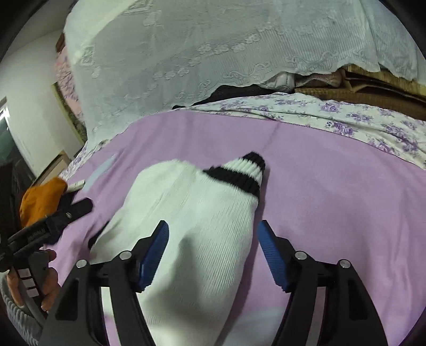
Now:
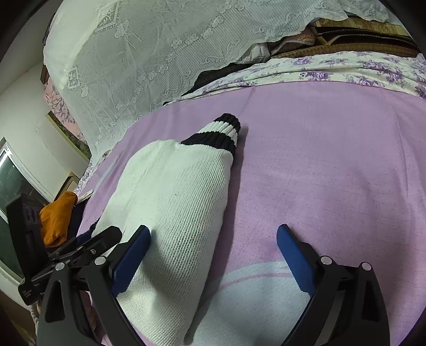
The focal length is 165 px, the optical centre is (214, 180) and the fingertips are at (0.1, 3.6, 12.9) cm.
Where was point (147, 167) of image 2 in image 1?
[164, 192]
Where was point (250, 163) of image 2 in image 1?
[272, 213]
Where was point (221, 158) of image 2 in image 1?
[250, 208]
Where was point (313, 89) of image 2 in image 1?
[337, 143]
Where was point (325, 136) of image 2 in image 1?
[342, 200]
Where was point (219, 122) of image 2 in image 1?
[247, 161]
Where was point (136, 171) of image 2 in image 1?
[150, 192]
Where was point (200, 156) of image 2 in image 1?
[229, 201]
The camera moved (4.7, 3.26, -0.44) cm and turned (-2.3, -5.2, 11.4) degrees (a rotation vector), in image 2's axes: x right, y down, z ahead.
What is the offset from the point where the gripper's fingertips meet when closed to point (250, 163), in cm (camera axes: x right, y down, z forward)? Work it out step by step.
Match in image 1: (272, 213)
Lens distortion: too large to triangulate
Depth by eye ≈ 16.9 cm
Right of the camera = (x - centre x) * depth / focal length = (250 - 214) * 16.9 / 165 = 3.7 cm
Down from the camera = (y - centre y) * depth / focal length = (163 - 180) * 16.9 / 165 = -1.7 cm
Offset = (right, down, depth) - fingertips = (3.7, -1.7, 16.9) - (0.1, 3.6, 12.9) = (3.6, -5.3, 4.0) cm
Between the fingers? no
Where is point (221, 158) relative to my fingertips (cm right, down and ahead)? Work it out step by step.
Match in image 1: (250, 208)
Lens distortion: small
With the camera's turn undone = (250, 208) rotated by (2.3, 5.2, -11.4) degrees = (270, 193)
Parallax in x = 270 - 221 = 49 px
Pixels from centre = 270 - 214 = 56 px
Depth = (focal length * move right - pixels from centre * move ahead) / parallax = (165 * 4.7 - 56 * (-0.44)) / 49 = (775.5 - (-24.64)) / 49 = 800.14 / 49 = 16.3 cm
Right of the camera = (x - centre x) * depth / focal length = (221 - 214) * 16.3 / 165 = 0.7 cm
Down from the camera = (y - centre y) * depth / focal length = (158 - 180) * 16.3 / 165 = -2.2 cm
Offset = (right, down, depth) - fingertips = (0.7, -2.2, 16.3) - (0.1, 3.6, 12.9) = (0.6, -5.8, 3.4) cm
Between the fingers? no
